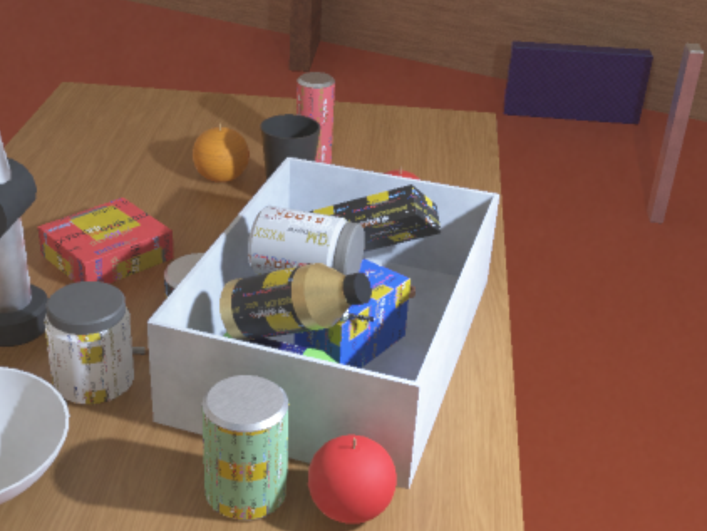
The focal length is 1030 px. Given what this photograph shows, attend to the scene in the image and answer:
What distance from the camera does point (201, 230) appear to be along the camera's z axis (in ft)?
4.377

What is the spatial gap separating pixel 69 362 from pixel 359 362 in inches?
11.80

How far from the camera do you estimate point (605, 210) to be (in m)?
2.882

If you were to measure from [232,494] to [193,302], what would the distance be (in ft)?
0.749

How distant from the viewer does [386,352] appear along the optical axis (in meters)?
1.123

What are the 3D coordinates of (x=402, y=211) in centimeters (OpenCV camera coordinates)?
(5.4, -5.8, 112.9)

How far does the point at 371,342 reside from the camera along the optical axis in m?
1.092

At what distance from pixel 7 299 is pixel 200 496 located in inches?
13.00

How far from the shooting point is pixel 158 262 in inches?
49.39

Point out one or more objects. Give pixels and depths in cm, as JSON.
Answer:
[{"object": "jar", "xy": [89, 342], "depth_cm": 97.8}, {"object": "bottle", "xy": [290, 300], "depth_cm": 96.1}, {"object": "box", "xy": [106, 242], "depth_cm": 121.7}]

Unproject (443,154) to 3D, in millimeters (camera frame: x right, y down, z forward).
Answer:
(134, -166, 1563)

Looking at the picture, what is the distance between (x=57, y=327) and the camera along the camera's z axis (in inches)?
38.52

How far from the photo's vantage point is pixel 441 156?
1558 mm

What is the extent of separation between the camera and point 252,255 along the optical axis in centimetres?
106.3

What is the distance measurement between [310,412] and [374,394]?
70 mm
